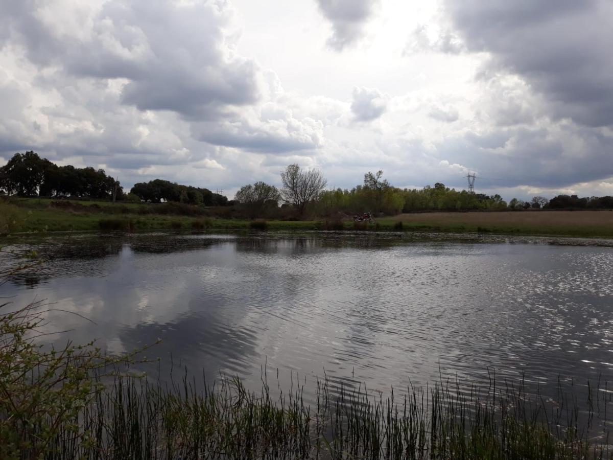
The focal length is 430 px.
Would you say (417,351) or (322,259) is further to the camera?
(322,259)

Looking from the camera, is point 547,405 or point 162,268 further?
point 162,268

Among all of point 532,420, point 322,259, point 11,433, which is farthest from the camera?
point 322,259

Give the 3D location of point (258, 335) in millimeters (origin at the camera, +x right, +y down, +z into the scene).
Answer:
(-1221, 2683, 11008)

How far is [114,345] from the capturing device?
10.1 meters

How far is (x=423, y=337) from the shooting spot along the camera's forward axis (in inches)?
429

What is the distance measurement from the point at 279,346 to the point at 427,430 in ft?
15.6

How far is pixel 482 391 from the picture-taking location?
298 inches

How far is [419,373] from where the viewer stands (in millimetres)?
8445

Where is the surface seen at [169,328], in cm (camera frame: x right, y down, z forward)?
(-369, 267, 1162)

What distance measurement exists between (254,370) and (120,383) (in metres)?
3.02

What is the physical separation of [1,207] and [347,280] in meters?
25.4

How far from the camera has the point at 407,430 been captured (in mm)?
5844

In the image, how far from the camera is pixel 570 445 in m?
5.50

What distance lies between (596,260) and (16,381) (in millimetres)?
31196

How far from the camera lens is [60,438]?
17.7 feet

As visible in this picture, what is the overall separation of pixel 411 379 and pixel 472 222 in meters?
67.5

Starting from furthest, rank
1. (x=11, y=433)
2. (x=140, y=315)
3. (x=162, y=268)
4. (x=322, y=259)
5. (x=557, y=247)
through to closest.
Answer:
1. (x=557, y=247)
2. (x=322, y=259)
3. (x=162, y=268)
4. (x=140, y=315)
5. (x=11, y=433)

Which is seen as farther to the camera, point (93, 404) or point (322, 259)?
point (322, 259)

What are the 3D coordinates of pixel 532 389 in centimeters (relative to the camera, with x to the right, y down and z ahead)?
(401, 283, 765)

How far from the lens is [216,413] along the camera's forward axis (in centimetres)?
653

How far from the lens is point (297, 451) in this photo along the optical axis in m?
5.54

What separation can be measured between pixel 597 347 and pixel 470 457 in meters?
7.09
